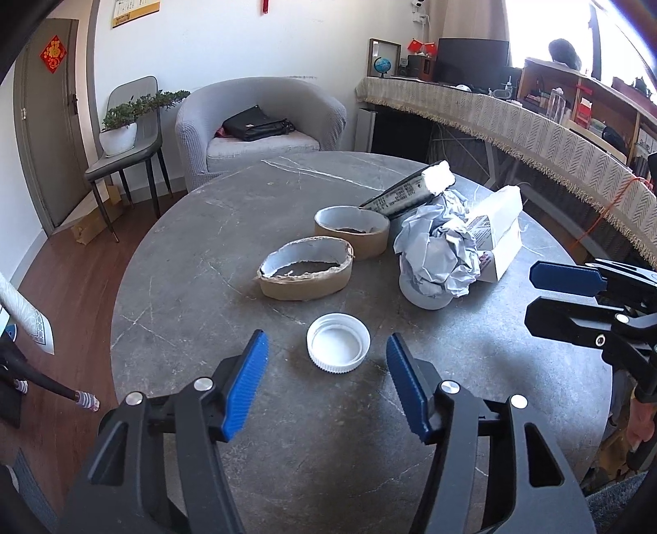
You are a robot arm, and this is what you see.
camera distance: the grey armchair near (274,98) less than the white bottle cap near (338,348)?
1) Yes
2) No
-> 2) No
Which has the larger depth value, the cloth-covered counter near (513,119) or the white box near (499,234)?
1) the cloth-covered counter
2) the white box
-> 1) the cloth-covered counter
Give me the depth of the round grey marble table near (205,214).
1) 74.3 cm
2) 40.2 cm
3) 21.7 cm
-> 3) 21.7 cm
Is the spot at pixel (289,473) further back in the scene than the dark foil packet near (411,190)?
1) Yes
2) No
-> 2) No
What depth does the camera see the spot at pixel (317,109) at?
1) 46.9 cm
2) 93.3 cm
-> 2) 93.3 cm
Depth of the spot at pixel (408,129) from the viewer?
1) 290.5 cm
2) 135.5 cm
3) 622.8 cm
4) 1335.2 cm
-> 2) 135.5 cm
